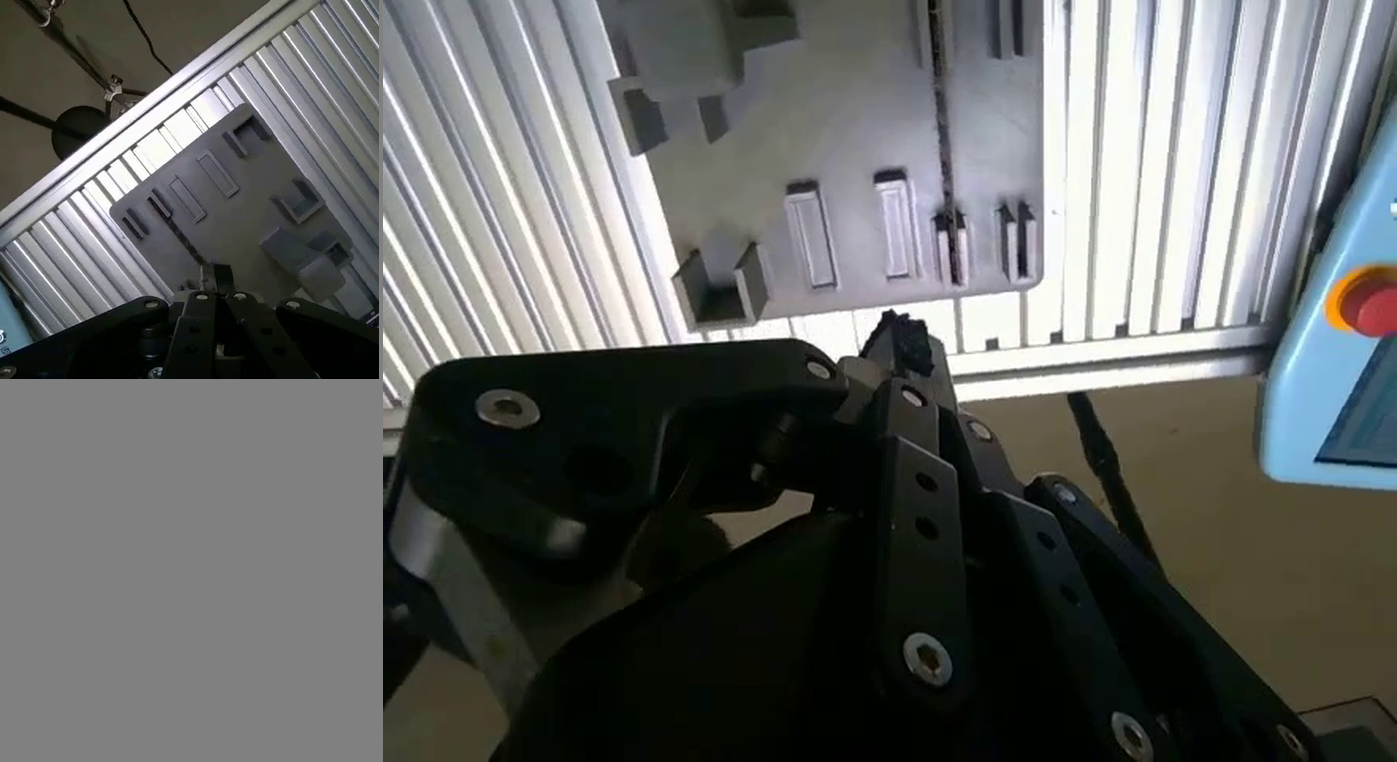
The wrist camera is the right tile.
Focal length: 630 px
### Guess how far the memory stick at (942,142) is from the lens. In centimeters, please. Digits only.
32.1

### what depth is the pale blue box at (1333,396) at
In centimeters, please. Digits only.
35.7

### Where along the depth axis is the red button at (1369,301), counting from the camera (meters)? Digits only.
0.310

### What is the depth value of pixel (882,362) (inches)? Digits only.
5.7

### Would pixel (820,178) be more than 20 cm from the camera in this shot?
Yes

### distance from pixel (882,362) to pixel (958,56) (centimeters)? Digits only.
22.0

